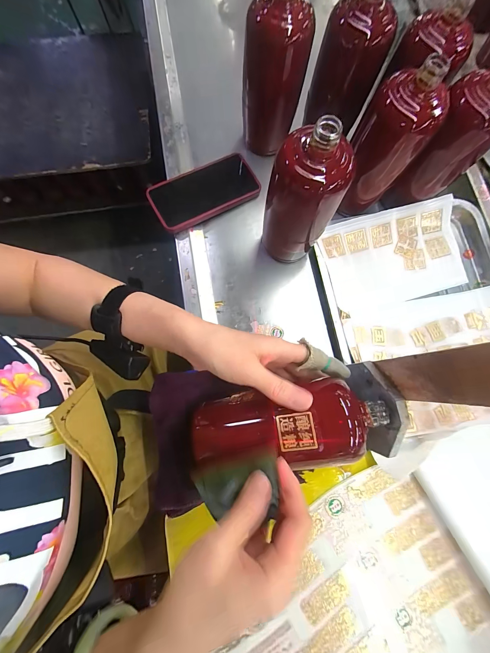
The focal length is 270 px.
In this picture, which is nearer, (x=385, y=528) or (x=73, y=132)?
(x=385, y=528)

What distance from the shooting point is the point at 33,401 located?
0.596ft

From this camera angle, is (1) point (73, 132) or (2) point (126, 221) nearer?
(1) point (73, 132)

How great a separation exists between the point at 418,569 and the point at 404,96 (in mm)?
544

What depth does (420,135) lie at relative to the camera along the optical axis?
0.299 meters

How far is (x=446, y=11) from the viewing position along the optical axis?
0.300 metres

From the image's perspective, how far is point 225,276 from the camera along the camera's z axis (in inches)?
15.77

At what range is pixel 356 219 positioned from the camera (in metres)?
0.402

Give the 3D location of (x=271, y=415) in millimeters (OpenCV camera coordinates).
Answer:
(26, 89, 265)

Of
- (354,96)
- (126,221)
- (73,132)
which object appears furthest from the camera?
(126,221)

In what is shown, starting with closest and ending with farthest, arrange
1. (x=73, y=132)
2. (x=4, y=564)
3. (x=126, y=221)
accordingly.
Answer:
(x=4, y=564), (x=73, y=132), (x=126, y=221)

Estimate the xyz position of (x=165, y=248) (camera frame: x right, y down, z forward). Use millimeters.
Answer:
(-351, -345, 1165)

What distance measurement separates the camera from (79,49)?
97.9 centimetres

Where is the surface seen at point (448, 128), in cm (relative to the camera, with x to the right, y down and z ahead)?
(25.3, -24.7, 33.0)

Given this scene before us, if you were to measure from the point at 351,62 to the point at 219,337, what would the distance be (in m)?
0.395

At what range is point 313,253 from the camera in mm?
397

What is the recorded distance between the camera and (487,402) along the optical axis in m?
0.168

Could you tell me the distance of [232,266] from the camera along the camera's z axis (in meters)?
0.405

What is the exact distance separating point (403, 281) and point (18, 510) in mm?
491

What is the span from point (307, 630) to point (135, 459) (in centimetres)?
28.5

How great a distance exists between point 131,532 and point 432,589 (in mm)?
388

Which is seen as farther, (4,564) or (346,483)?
(346,483)

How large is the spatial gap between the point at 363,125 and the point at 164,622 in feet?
1.682
